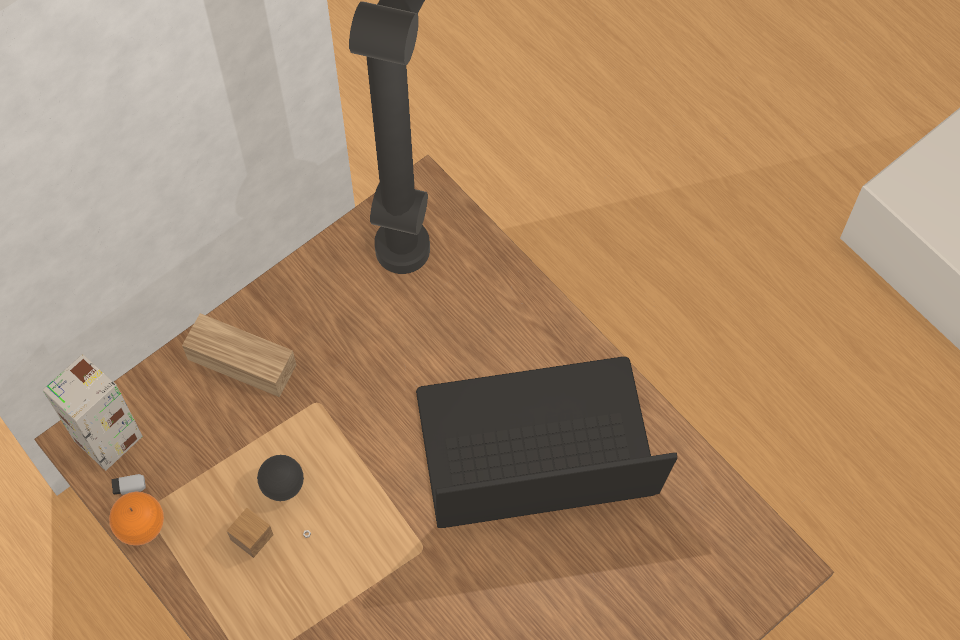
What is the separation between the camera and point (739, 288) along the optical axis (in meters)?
3.41

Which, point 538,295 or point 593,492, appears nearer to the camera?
point 593,492

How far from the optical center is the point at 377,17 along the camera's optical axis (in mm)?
1979

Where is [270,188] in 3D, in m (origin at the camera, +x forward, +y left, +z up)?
(2.894, 0.375, 0.235)

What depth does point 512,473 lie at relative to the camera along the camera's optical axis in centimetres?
236.1

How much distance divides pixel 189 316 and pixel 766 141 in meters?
1.35

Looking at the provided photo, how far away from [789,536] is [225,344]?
2.863 feet

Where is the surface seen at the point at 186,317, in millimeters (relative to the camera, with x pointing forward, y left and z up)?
(3034, 550, 5)

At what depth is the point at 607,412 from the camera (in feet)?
7.89

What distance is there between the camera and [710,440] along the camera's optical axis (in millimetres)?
3264

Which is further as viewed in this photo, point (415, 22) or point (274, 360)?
point (274, 360)

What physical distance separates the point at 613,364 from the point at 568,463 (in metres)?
0.17

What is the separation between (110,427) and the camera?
2292mm

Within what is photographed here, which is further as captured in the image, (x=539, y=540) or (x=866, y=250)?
(x=866, y=250)

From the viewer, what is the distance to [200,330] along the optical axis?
7.919 ft

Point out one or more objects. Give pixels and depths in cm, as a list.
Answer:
- laptop (537,440): 238.3 cm
- cube (250,532): 228.9 cm

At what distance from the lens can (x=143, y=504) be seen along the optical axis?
7.487 ft

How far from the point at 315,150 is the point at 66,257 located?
1.708ft
